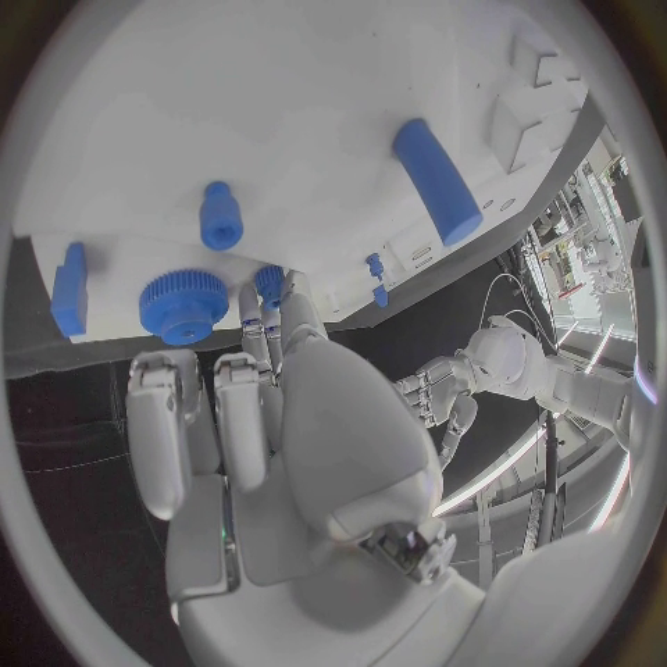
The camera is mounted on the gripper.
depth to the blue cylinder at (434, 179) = 2.3 inches
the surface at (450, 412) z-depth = 10.2 inches
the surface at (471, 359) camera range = 10.2 inches
